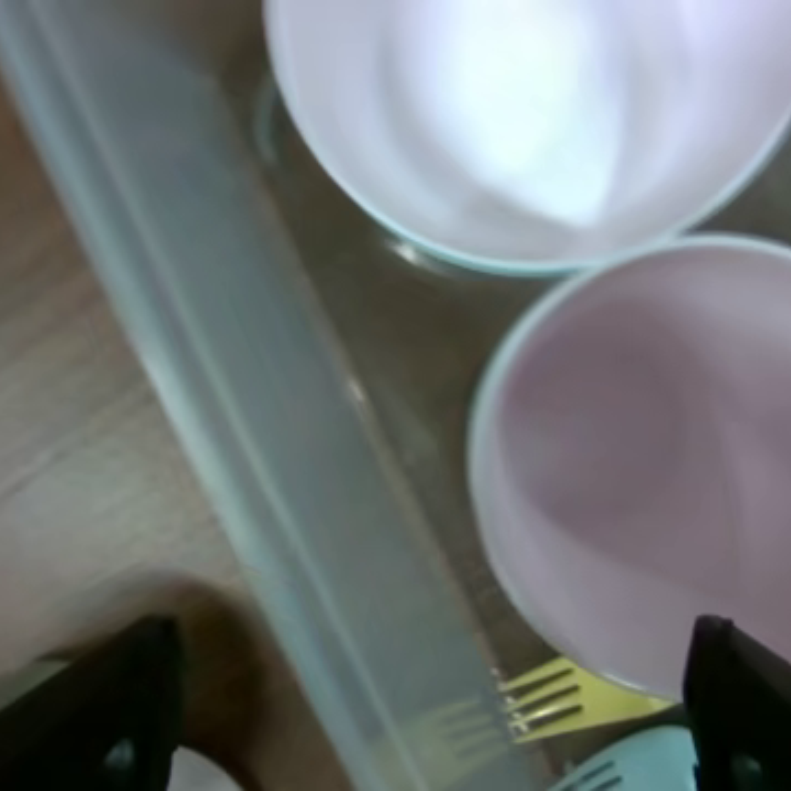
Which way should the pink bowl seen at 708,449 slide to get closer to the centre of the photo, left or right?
left
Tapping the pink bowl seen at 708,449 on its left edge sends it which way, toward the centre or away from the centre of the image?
away from the centre
